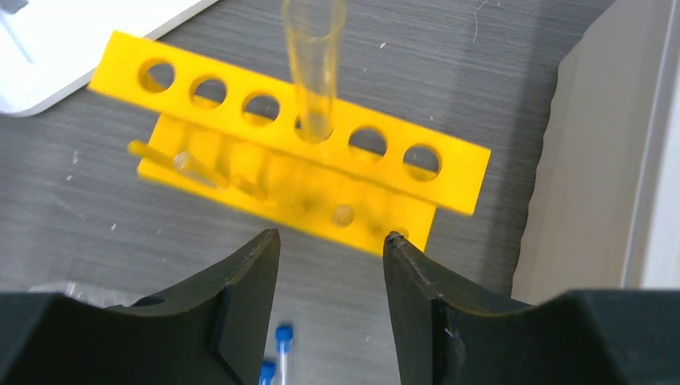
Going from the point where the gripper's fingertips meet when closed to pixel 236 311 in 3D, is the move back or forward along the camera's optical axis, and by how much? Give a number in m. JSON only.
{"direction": "back", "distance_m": 0.065}

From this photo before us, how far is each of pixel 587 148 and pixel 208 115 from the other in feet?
0.742

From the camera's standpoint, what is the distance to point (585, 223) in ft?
0.628

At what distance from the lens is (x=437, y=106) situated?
0.291 metres

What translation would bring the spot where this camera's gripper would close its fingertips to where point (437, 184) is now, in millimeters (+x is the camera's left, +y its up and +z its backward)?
(-59, 25, -40)

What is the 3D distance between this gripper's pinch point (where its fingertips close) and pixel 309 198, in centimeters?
11.9

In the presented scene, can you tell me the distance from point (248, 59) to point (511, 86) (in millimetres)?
225

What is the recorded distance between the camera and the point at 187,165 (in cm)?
19.3

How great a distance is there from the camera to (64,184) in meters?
0.277

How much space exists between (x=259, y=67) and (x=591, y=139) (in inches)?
9.71

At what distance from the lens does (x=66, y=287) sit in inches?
10.49

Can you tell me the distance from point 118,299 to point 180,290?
23.2cm

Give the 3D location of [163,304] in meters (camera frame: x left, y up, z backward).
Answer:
(0.035, -0.022, -0.071)

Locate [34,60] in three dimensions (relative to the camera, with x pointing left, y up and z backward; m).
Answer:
(0.250, 0.113, -0.284)

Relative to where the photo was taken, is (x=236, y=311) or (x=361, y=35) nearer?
(x=236, y=311)

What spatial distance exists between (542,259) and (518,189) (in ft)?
0.232

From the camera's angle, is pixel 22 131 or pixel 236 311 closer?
pixel 236 311

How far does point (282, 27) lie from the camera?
29.7 centimetres

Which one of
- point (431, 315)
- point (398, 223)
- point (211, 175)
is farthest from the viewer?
point (398, 223)

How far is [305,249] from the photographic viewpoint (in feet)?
0.899

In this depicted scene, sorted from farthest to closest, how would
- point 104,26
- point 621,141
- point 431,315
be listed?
point 104,26 → point 621,141 → point 431,315

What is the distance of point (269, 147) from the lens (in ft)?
0.637

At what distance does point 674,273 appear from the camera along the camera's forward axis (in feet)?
0.436

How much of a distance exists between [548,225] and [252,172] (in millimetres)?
215

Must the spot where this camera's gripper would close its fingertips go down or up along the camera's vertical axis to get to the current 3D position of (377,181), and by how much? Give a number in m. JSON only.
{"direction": "up", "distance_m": 0.026}

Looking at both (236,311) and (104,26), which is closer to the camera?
(236,311)

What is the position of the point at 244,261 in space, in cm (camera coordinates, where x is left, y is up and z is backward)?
(2.8, -2.0, -10.4)
